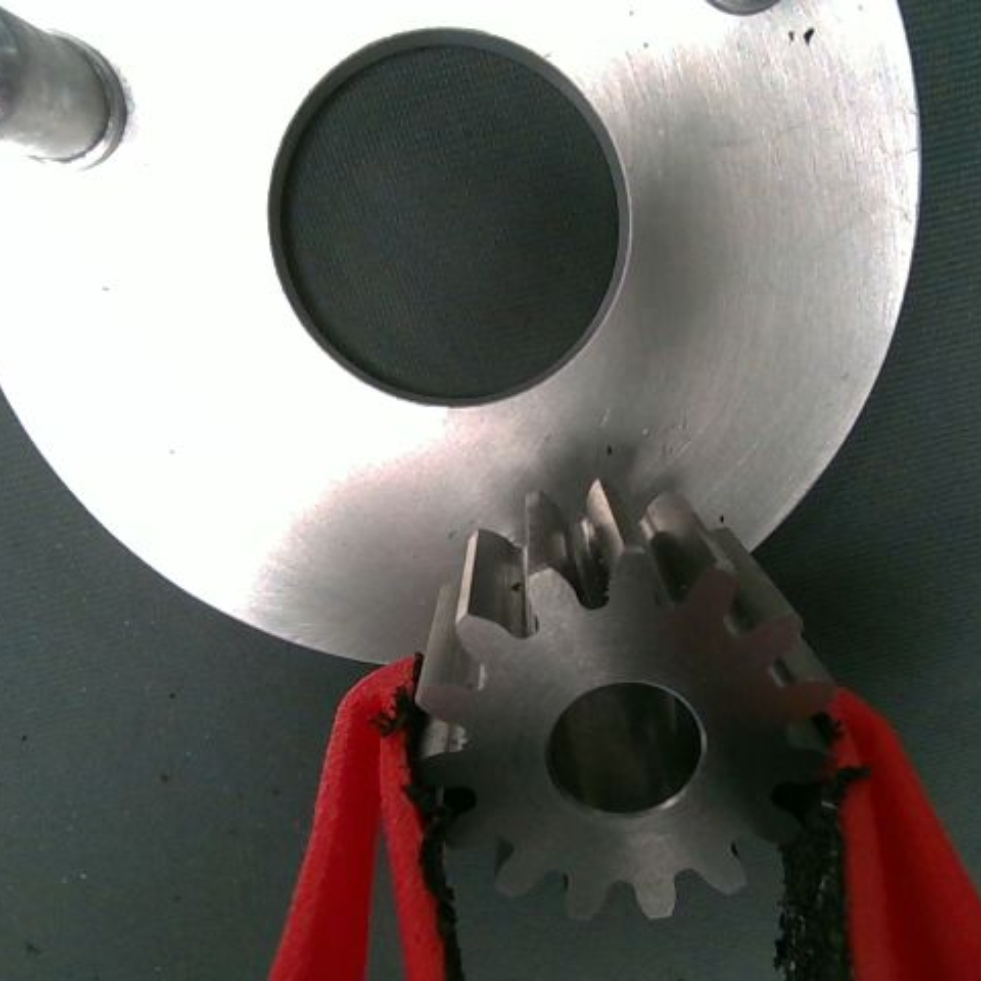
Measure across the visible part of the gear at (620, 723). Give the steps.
Physical size ~ 4.7 cm
Opposite edges: (589, 916), (658, 499)
Size in pixels = sqrt((658 - 589)**2 + (916 - 499)**2) = 423 px
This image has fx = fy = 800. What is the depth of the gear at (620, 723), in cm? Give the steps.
Distance from the camera = focal length * physical size / size in pixels = 800 * 4.7 / 423 = 8.9 cm
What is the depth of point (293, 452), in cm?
11.8
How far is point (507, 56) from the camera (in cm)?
10.8
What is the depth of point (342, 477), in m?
0.120
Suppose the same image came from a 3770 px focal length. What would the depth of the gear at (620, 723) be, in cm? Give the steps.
Distance from the camera = focal length * physical size / size in pixels = 3770 * 4.7 / 423 = 41.9 cm
